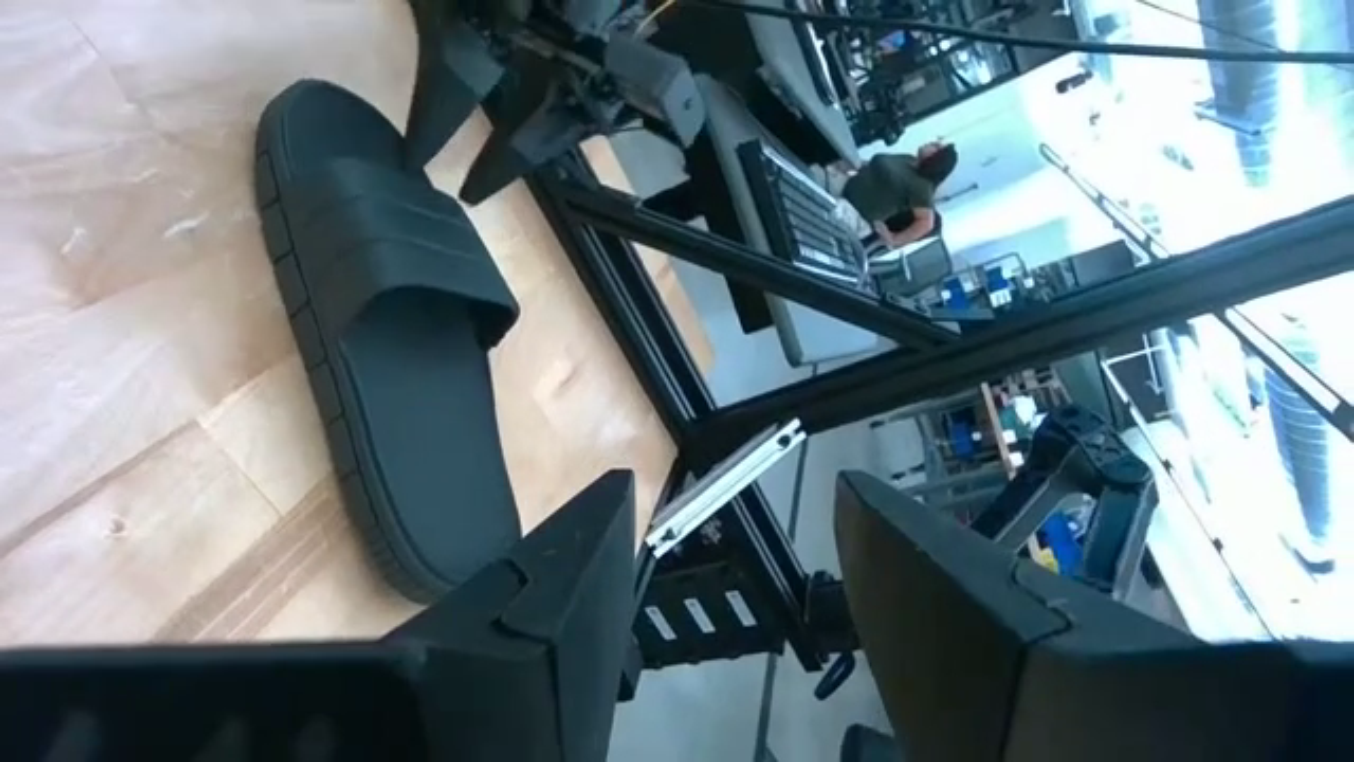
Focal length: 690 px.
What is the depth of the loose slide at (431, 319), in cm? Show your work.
True size ≈ 9.3 cm
Opposite edges: (303, 359), (511, 295)
Size in pixels = √((511 - 303)² + (359 - 295)²) = 218 px
Depth = focal length × true size / size in pixels = 690 × 9.3 / 218 = 29.4 cm
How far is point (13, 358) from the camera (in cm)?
20.3
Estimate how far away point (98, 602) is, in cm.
20.3
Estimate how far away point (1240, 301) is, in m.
0.431
